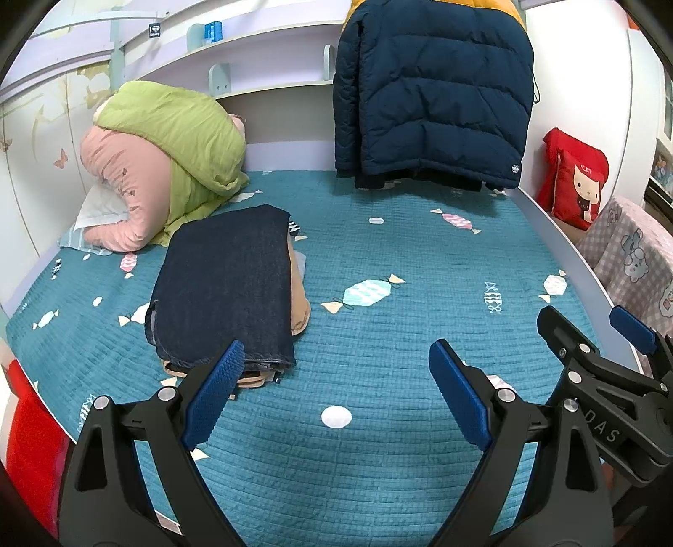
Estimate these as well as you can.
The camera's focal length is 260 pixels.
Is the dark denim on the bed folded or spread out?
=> Folded
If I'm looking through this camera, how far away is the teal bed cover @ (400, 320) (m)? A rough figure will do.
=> Roughly 0.46 m.
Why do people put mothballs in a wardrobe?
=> To keep moths off clothes
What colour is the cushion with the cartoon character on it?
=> The cushion is red.
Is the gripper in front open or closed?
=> The gripper is open.
